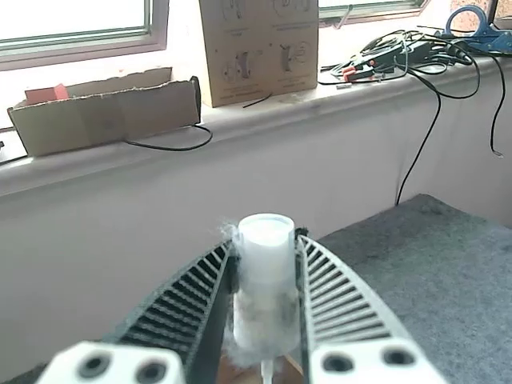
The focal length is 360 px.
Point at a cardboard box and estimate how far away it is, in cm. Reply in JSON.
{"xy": [136, 106], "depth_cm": 38.5}
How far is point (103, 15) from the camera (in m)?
0.459
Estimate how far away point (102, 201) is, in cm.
43.6
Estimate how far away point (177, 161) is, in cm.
47.1
